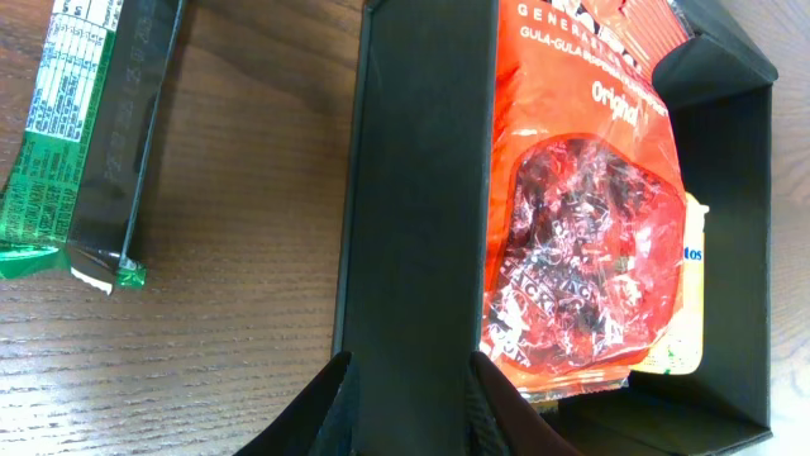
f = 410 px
If a function returns true when its first argument is farther from the camera, does `check(the long snack bar packet at [71, 190], the yellow packet at [676, 352])` return true? No
Judged from the camera's view, is the sentence 'the yellow packet at [676, 352] is not on the gripper's left' false or true? True
One statement says the yellow packet at [676, 352] is right of the image centre; another says it is left. Which should be rejected, the second or the first? The second
In a right-to-left scan of the image, is the long snack bar packet at [71, 190] met after or before the midpoint? After
If the long snack bar packet at [71, 190] were slid left in the camera's view with the gripper held still, would the two get closer? No
